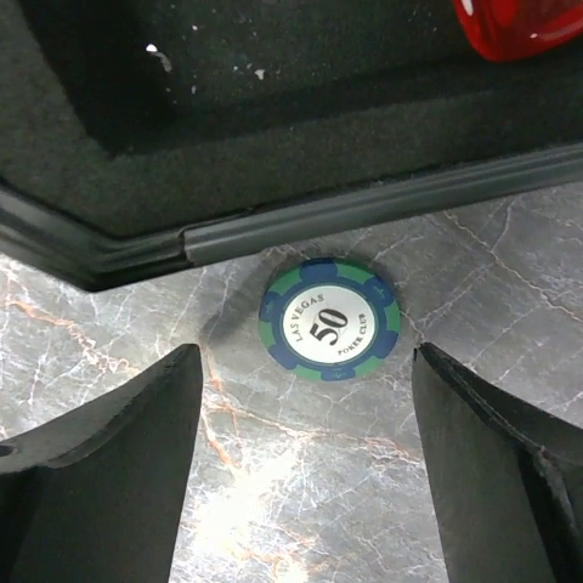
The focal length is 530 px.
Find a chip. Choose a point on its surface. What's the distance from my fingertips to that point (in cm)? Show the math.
Where the fingertips would meet: at (306, 352), depth ≈ 15.0 cm
Chip: at (330, 310), depth ≈ 14.6 cm
Ahead = object depth - fingertip depth = 14.6 - 15.0 = -0.4 cm
Right of the fingertips ≈ 0.7 cm
Down from the fingertips ≈ -1.2 cm
Total distance = √(ahead² + right² + down²) = √((-0.4)² + 0.7² + (-1.2)²) = 1.4 cm
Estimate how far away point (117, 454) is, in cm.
8.2
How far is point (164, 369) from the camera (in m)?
0.118
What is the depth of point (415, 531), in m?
0.196
